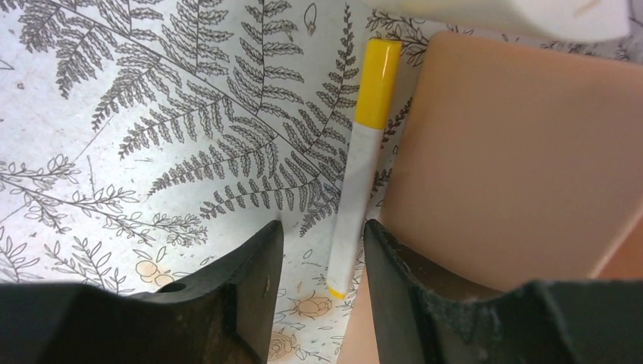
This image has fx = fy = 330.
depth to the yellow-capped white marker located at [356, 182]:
13.7 centimetres
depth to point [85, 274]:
14.2 centimetres
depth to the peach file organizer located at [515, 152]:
8.0 centimetres
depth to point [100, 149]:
11.7 centimetres
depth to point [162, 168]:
12.6 centimetres
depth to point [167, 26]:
10.3 centimetres
